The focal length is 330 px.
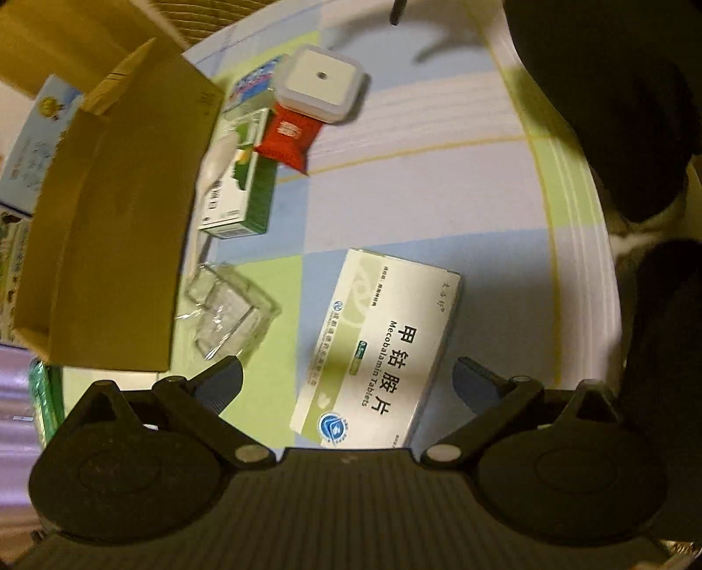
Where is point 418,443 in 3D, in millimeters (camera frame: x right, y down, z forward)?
(45, 108, 193)

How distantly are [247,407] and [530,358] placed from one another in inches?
8.58

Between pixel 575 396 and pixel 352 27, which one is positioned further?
pixel 352 27

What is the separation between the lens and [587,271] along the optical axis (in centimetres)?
17.3

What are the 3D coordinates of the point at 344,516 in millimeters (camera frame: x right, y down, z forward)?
(-1, 40, 45)

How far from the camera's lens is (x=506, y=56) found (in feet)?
0.704

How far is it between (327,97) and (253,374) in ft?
0.775

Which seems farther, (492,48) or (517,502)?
(492,48)

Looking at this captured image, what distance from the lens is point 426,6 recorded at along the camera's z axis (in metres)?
0.257

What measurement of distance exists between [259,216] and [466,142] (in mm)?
176

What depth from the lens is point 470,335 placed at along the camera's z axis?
197mm

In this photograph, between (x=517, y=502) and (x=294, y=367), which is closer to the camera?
(x=517, y=502)

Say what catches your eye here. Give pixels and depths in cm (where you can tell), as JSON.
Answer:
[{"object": "cardboard box", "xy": [118, 210], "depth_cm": 22.9}, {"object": "counter", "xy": [395, 197], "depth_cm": 23.7}, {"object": "white tablet box", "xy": [377, 355], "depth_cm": 20.6}, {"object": "clear plastic packet", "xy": [228, 311]}]

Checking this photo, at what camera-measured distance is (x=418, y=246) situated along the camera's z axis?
22.3cm

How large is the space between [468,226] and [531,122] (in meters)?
0.101

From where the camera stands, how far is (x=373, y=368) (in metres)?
0.206

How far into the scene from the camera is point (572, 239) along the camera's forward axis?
0.180 metres

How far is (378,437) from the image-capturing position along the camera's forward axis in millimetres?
193
